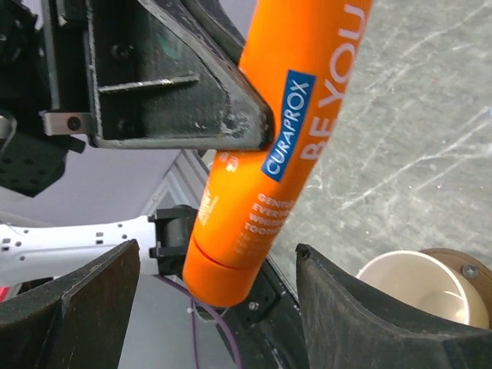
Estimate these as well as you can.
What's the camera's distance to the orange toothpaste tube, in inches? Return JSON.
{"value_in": 3.8}

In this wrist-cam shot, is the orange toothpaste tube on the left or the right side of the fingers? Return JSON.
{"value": "right"}

